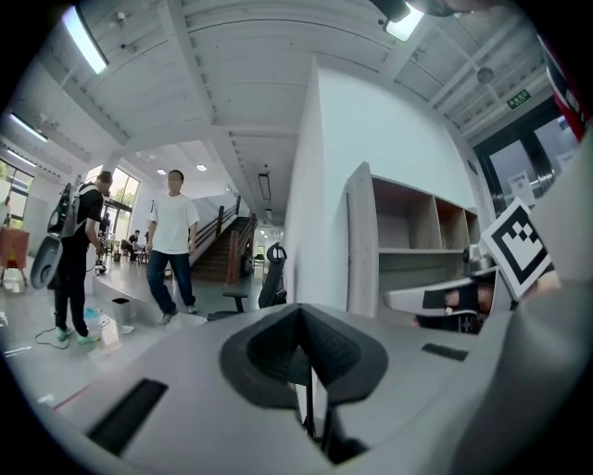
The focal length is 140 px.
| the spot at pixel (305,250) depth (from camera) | 77.4 cm |
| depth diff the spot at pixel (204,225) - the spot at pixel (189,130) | 235.4 cm |
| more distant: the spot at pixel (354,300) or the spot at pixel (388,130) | the spot at pixel (388,130) |
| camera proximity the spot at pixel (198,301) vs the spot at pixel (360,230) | the spot at pixel (360,230) |
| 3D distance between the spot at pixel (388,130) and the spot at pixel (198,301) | 260.5 cm |
